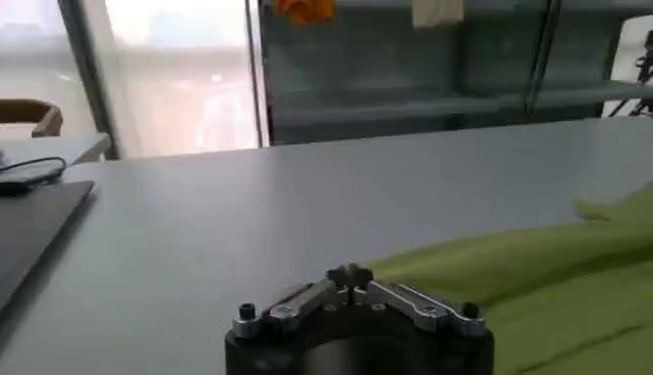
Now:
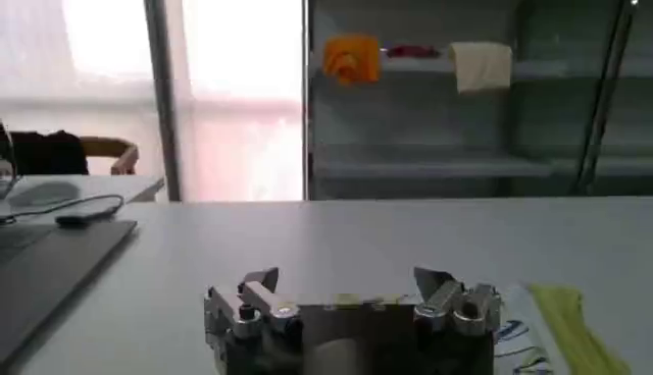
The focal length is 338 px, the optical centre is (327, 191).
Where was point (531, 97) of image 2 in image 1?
[478, 34]
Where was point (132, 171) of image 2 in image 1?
[58, 134]
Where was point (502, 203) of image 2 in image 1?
[472, 135]
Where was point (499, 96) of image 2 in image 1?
[449, 35]
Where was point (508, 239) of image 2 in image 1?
[489, 167]
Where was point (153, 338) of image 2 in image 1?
[155, 301]
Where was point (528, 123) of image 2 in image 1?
[475, 61]
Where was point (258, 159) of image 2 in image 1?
[205, 113]
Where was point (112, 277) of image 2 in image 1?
[82, 244]
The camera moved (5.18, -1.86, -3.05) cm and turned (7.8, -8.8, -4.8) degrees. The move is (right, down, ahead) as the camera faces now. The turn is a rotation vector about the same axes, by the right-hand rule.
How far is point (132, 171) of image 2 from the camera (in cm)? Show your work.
In image 1: (58, 134)
Lens distortion: small
Corrected for the turn = (58, 134) rotated by (-7.8, 8.8, 4.8) degrees = (141, 166)
Parallax in x = 141 − 132 = 9 px, too small to triangulate
Depth ≈ 139.8 cm
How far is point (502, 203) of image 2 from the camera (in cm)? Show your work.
In image 1: (472, 135)
Lens distortion: small
Corrected for the turn = (472, 135) rotated by (-7.8, 8.8, 4.8) degrees = (539, 194)
Parallax in x = 539 − 502 = 37 px
Pixels from centre = 539 − 327 = 212 px
Depth = (focal length × move right − pixels from centre × move ahead) ÷ parallax = (338 × 5.18 − 212 × (-3.05)) ÷ 37 = (1750.84 − (-646.6)) ÷ 37 = 2397.44 ÷ 37 = 64.8 cm
